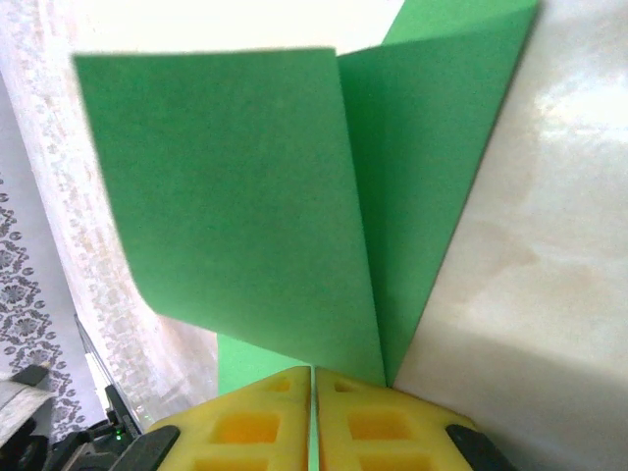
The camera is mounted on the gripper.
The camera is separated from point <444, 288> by 6.2 cm.
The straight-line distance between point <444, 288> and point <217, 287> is 3.9 cm.
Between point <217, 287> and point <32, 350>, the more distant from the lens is point <32, 350>.
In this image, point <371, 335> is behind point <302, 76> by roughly 2.1 cm.
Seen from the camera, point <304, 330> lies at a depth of 7.3 cm.
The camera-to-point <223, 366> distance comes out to 14.1 cm.
